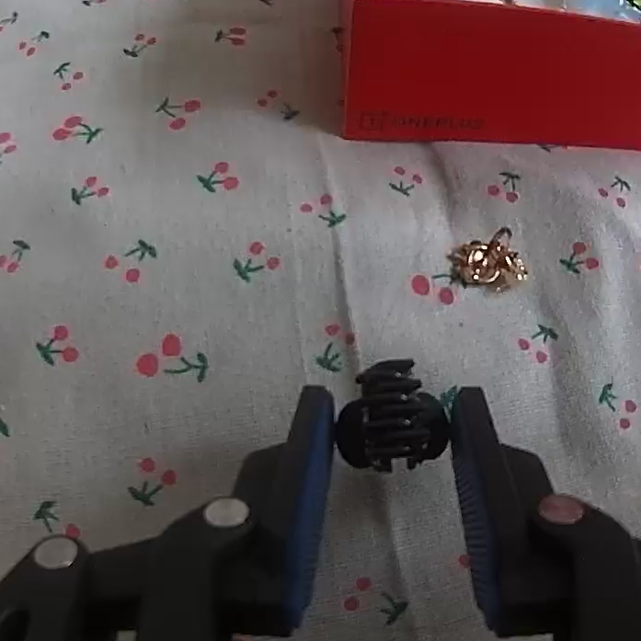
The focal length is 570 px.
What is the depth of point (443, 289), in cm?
16.0
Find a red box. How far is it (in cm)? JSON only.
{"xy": [430, 69], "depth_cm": 15.8}
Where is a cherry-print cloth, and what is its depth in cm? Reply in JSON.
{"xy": [32, 227], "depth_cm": 14.4}
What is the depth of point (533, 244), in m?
0.173
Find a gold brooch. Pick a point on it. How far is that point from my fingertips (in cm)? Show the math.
Where the fingertips would meet: pixel (387, 412), depth ≈ 13.1 cm
Gold brooch: pixel (482, 264), depth ≈ 16.6 cm
Ahead = object depth - fingertip depth = 16.6 - 13.1 = 3.5 cm
Right of the fingertips ≈ 2.8 cm
Down from the fingertips ≈ -3.5 cm
Total distance = √(ahead² + right² + down²) = √(3.5² + 2.8² + (-3.5)²) = 5.7 cm
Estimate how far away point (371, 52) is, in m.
0.150
